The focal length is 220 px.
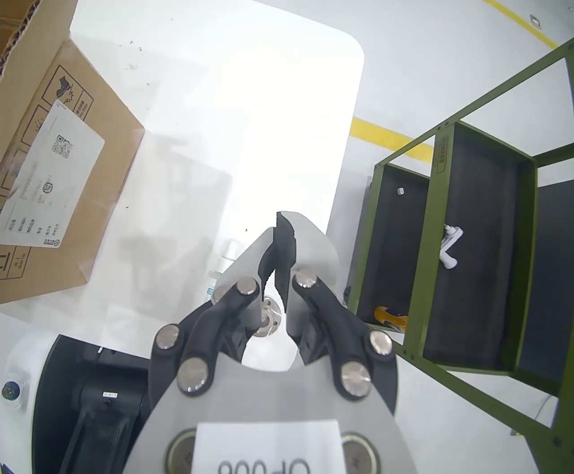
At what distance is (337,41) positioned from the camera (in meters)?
0.37

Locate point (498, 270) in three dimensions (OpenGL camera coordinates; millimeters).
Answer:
(677, -130, -603)

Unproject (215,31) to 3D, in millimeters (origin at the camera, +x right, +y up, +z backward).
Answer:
(-102, 325, -338)

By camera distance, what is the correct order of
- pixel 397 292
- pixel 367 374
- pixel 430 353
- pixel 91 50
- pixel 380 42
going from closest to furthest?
1. pixel 367 374
2. pixel 91 50
3. pixel 430 353
4. pixel 397 292
5. pixel 380 42

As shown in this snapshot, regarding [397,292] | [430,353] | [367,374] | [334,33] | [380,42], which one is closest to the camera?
[367,374]

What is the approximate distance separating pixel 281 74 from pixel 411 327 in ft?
2.08

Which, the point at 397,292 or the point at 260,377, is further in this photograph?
the point at 397,292

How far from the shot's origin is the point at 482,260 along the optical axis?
1.962 ft

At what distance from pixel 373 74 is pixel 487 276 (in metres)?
1.10

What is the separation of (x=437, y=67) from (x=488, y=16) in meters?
0.93

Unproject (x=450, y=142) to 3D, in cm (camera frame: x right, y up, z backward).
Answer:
(47.8, 23.6, -56.3)

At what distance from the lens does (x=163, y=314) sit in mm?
294

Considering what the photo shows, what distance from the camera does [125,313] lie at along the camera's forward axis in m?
0.29

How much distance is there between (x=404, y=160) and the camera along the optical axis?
1.08m

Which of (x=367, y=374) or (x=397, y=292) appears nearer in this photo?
(x=367, y=374)

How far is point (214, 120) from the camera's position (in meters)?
0.33

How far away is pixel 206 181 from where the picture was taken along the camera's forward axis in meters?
0.32

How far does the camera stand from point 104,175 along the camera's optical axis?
25.6 centimetres

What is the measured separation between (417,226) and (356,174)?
362 mm

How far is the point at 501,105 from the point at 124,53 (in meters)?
2.04

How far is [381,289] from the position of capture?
0.85 metres

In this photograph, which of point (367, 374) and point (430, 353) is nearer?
point (367, 374)

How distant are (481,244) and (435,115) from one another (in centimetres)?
92.0
